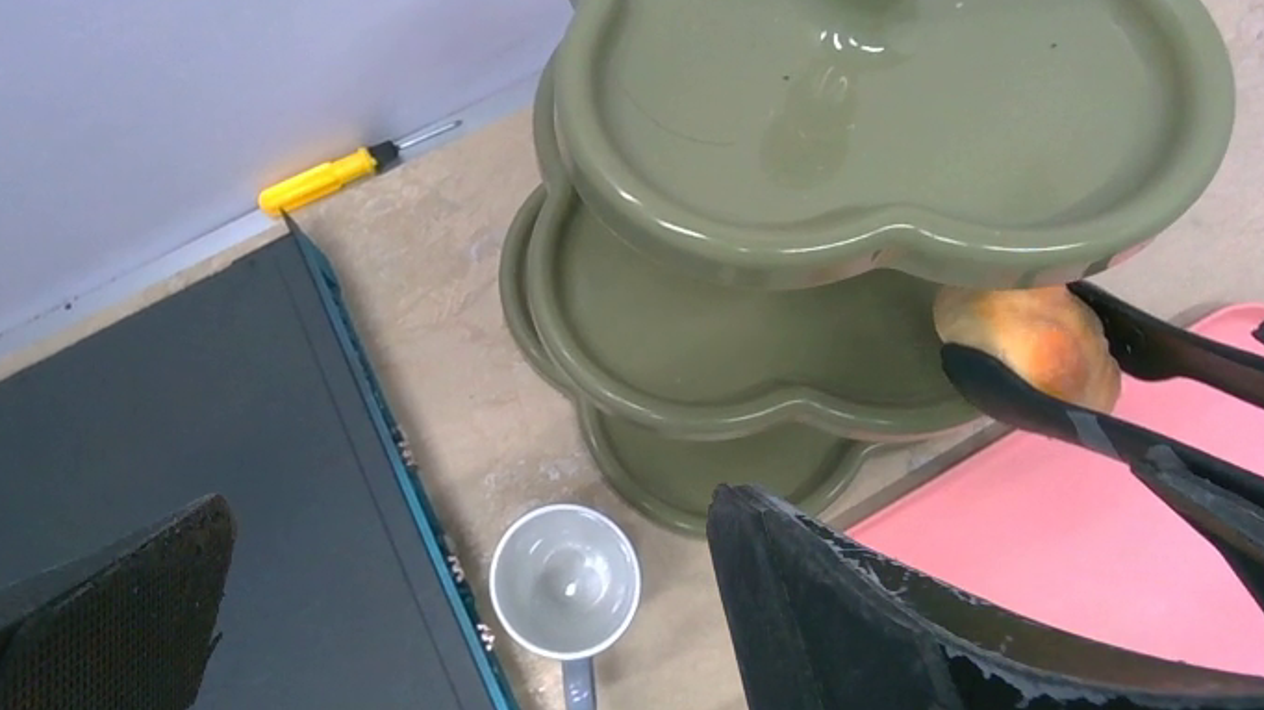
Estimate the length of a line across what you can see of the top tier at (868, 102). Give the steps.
True size: about 17.9 cm
Edges: (556, 102), (1233, 102)
Apparent size = 1233 - 556 = 677 px
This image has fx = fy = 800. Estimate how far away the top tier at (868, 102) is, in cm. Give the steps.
Distance from the camera = focal length * true size / apparent size = 800 * 17.9 / 677 = 21.2 cm
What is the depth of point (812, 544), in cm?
10.8
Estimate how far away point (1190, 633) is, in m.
0.400
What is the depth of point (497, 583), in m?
0.364
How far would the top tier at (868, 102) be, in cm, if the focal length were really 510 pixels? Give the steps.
Distance from the camera = focal length * true size / apparent size = 510 * 17.9 / 677 = 13.5 cm
